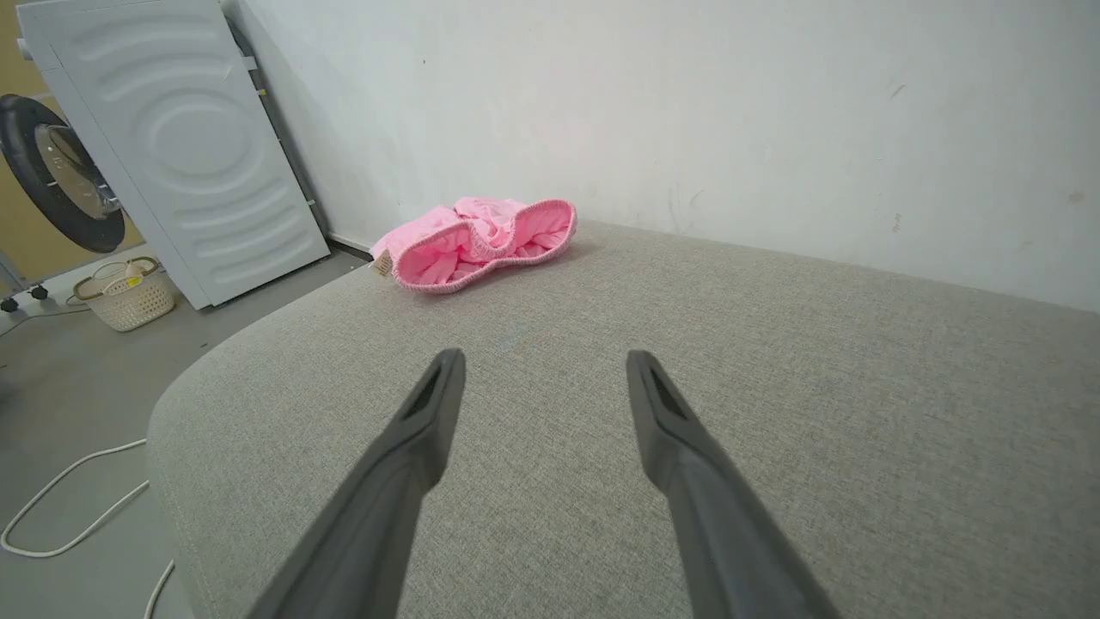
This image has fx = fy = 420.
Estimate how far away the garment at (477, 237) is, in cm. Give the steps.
Real size ~ 18.2 cm
Opposite edges: (393, 266), (572, 206)
Size in the image = sqrt((572 - 393)**2 + (266 - 206)**2) = 189 px
Depth = focal length * real size / size in the image = 420 * 18.2 / 189 = 40.4 cm
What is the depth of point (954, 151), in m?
0.38
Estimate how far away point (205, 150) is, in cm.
134.7
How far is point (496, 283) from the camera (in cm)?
40.2
